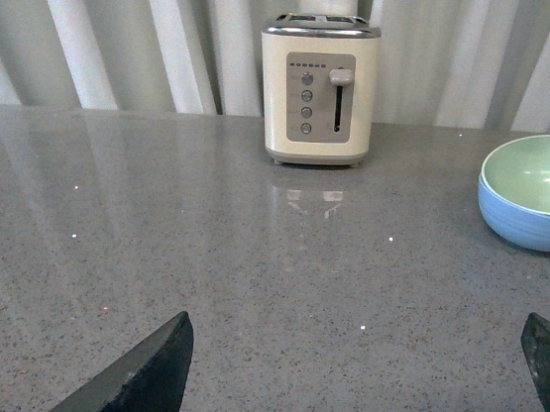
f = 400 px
sideways move needed to align with the blue bowl located at (x=522, y=227)? No need to be exact. Reply in plain English.
Answer: Looks like 0.19 m to the right.
How far does the arm still need to advance before the fingertips are even with the blue bowl located at (x=522, y=227)? No need to be exact. Reply in plain English.
Answer: About 0.25 m along the axis.
